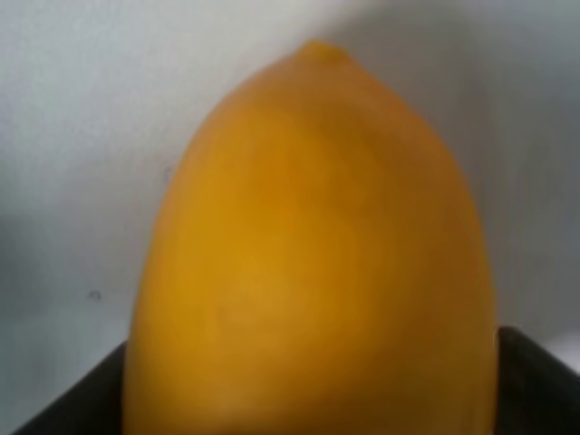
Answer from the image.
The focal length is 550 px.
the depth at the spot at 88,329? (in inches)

I'd estimate 4.9 inches.

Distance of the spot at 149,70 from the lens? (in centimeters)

It's 10.2 centimeters away.

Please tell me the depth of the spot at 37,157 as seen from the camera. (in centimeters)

About 10.7 centimeters.

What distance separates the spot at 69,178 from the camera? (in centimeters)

Around 10.9 centimeters.

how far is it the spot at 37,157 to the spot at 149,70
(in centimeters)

Just about 2.8 centimeters.

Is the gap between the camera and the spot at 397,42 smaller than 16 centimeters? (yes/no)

yes

